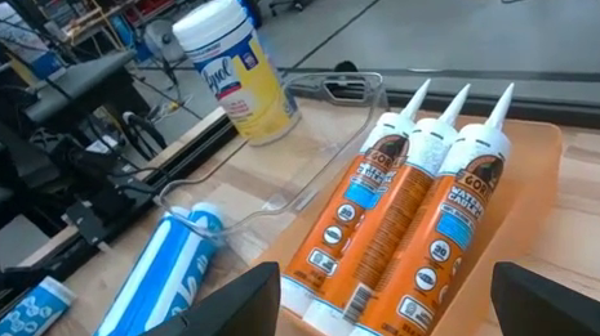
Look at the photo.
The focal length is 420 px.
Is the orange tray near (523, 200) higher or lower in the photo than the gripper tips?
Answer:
The orange tray near (523, 200) is higher in the photo.
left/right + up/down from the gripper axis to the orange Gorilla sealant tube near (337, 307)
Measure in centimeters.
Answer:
Move the gripper 1.7 cm left and 13.6 cm down.
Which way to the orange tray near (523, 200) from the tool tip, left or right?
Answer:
The orange tray near (523, 200)? right.
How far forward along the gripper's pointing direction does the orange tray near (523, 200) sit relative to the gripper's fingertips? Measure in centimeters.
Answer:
Looks like 19.3 cm.
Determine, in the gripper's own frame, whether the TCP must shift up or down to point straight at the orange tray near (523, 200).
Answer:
In gripper coordinates, the vertical direction toward the orange tray near (523, 200) is down.
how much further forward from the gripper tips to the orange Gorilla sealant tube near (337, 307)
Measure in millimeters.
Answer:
About 176 mm along the axis.
